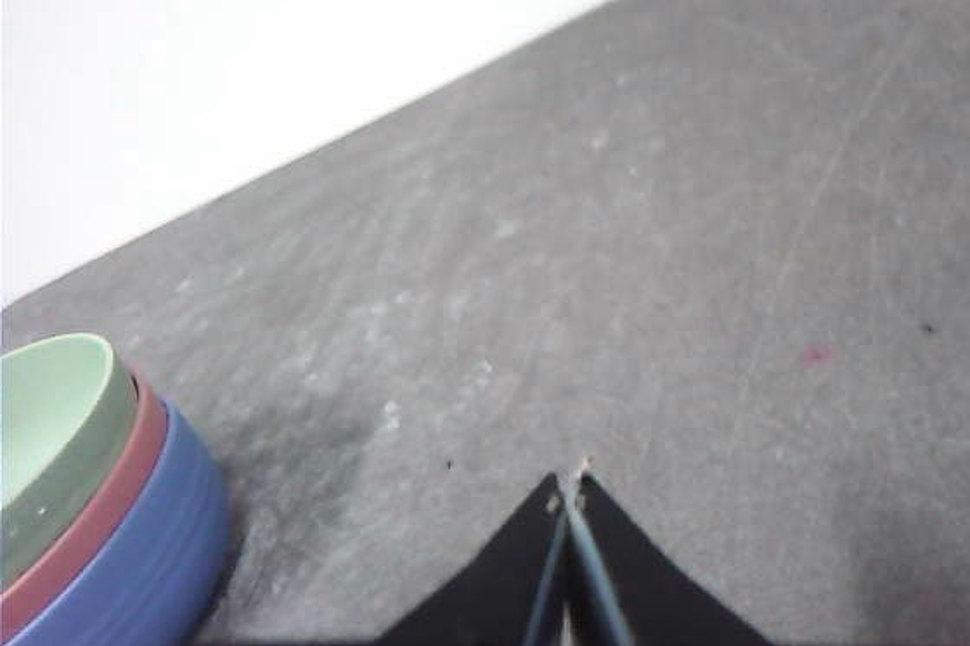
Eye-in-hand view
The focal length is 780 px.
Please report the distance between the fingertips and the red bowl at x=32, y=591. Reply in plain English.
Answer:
227 mm away.
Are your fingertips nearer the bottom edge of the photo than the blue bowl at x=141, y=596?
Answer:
No.
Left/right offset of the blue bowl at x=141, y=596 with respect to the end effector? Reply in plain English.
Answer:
It's 160 mm to the left.
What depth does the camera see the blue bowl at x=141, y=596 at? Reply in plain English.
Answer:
It's roughly 295 mm from the lens.
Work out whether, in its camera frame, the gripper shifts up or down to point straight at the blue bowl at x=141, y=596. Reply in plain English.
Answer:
In the picture, down.
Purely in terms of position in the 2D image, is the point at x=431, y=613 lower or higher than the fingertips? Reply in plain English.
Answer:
In the 2D image, the point at x=431, y=613 appears lower than the fingertips.
